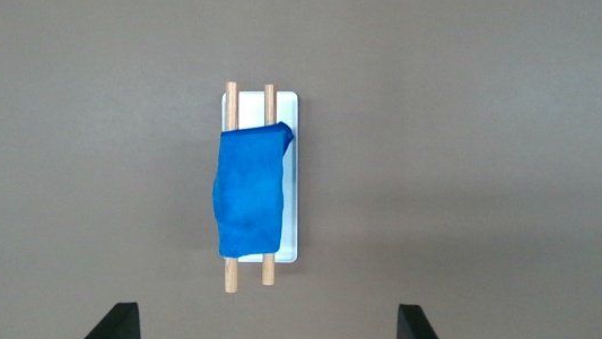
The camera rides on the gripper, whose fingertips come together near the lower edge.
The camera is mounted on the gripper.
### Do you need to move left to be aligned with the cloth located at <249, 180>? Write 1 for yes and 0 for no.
1

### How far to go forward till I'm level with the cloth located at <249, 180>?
12.7in

